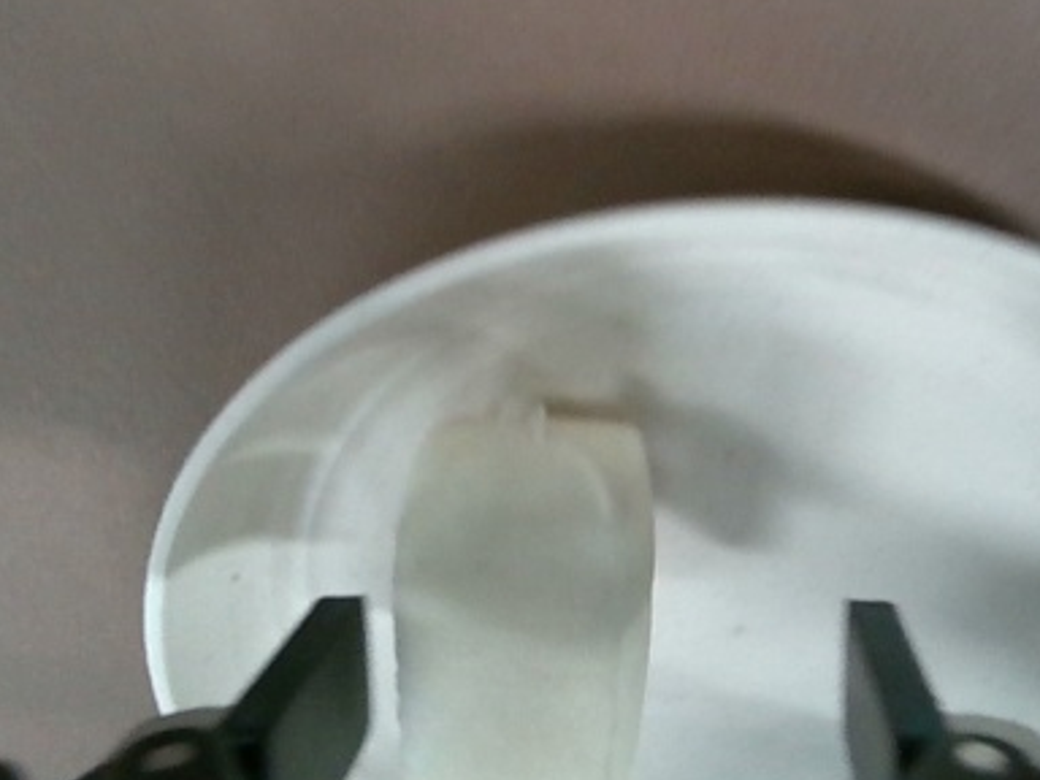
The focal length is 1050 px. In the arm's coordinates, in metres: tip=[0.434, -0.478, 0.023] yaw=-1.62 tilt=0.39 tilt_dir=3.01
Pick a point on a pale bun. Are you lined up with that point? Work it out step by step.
Pale bun: at (521, 613)
Where the gripper would land: (603, 682)
Offset right in the picture ≈ -0.010 m
Offset up in the picture ≈ 0.022 m
Picture right, in the arm's axes = (cos(yaw), sin(yaw)) = (cos(-1.62), sin(-1.62)) = (-0.049, -0.999)
Picture up, in the arm's axes = (-sin(yaw), cos(yaw)) = (0.999, -0.049)
Move = offset right * picture right + offset up * picture up = -0.010 * (-0.049, -0.999) + 0.022 * (0.999, -0.049) = (0.022, 0.009) m
Goal = tip + move = (0.434, -0.478) + (0.022, 0.009) = (0.456, -0.469) m
Length of the move = sqrt(0.022^2 + 0.009^2) = 0.024 m
Lined up (within 0.02 m)? 0.024 >= 0.02, so no
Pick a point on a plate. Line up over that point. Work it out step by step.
Plate: at (1014, 464)
Where the gripper would land: (603, 682)
Offset right in the picture ≈ 0.067 m
Offset up in the picture ≈ 0.023 m
Picture right, in the arm's axes = (cos(yaw), sin(yaw)) = (cos(-1.62), sin(-1.62)) = (-0.049, -0.999)
Picture up, in the arm's axes = (-sin(yaw), cos(yaw)) = (0.999, -0.049)
Move = offset right * picture right + offset up * picture up = 0.067 * (-0.049, -0.999) + 0.023 * (0.999, -0.049) = (0.020, -0.068) m
Goal = tip + move = (0.434, -0.478) + (0.020, -0.068) = (0.454, -0.546) m
Length of the move = sqrt(0.020^2 + (-0.068)^2) = 0.071 m
Already lined up (within 0.02 m)? 0.071 >= 0.02, so no
